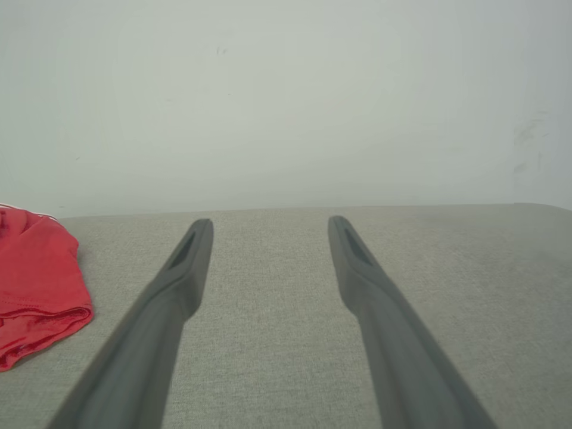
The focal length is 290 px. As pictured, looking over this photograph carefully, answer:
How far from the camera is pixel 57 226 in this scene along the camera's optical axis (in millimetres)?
346

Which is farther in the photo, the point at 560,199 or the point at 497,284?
the point at 560,199

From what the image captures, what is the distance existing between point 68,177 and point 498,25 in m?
0.967

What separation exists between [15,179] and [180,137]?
0.365m

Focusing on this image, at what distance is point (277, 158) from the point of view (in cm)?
64.5

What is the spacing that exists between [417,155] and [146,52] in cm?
61.5

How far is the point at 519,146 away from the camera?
72.2cm

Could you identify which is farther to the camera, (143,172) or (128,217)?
(143,172)

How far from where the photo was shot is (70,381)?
0.218 metres

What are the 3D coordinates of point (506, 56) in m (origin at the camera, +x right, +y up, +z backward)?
(0.488, 0.348, -0.618)

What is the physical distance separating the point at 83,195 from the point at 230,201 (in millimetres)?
317

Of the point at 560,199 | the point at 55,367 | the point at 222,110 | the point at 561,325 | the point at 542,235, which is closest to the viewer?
the point at 55,367

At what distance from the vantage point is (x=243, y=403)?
0.212 m

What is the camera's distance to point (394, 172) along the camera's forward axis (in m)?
0.701

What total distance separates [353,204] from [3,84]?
756 mm

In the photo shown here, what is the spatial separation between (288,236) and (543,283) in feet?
1.031

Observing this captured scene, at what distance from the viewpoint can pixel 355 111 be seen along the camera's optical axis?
62.3 centimetres

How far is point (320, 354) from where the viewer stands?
0.816 feet

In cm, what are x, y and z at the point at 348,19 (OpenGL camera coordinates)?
(12.0, 37.5, -54.4)

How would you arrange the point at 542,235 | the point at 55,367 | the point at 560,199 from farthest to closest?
the point at 560,199 > the point at 542,235 > the point at 55,367

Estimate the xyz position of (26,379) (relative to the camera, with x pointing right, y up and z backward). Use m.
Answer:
(-0.200, -0.128, -0.216)

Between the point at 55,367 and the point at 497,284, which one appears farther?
the point at 497,284

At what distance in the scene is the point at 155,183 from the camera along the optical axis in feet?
2.089
